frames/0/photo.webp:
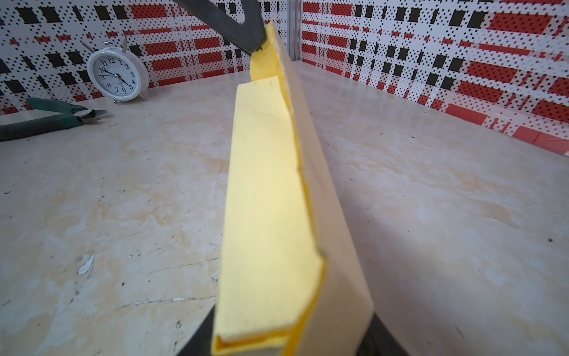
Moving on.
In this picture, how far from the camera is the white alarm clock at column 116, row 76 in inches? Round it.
The camera sees the white alarm clock at column 116, row 76 at a depth of 15 inches.

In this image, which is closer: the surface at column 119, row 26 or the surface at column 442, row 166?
When the surface at column 119, row 26 and the surface at column 442, row 166 are compared by distance to the camera, the closer is the surface at column 442, row 166.

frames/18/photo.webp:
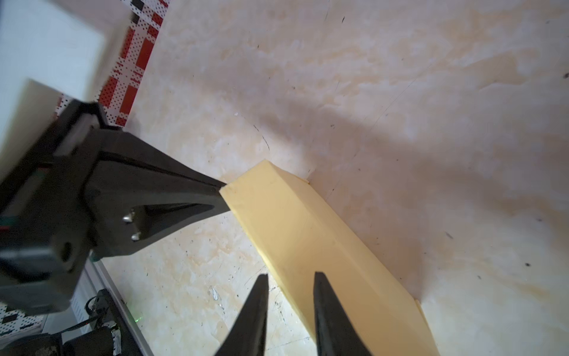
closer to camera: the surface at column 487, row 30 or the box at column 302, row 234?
Of the surface at column 487, row 30 and the box at column 302, row 234, nearest the camera position is the box at column 302, row 234.

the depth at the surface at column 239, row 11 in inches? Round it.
The surface at column 239, row 11 has a depth from the camera of 13 inches.

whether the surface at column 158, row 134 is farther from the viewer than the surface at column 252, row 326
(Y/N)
Y

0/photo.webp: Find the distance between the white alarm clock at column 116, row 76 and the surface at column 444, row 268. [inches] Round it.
The real-world distance between the white alarm clock at column 116, row 76 and the surface at column 444, row 268 is approximately 22 inches.

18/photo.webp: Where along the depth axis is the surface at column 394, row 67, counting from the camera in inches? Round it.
Seen from the camera, the surface at column 394, row 67 lies at a depth of 8 inches.

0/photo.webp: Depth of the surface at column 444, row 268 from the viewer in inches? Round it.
The photo places the surface at column 444, row 268 at a depth of 7 inches.

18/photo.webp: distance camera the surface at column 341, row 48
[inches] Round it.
The surface at column 341, row 48 sits 10 inches from the camera.

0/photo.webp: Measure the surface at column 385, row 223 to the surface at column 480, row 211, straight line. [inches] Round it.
The Euclidean distance from the surface at column 385, row 223 to the surface at column 480, row 211 measures 4 inches.

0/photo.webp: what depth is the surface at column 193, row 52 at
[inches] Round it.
From the look of it, the surface at column 193, row 52 is 21 inches from the camera.

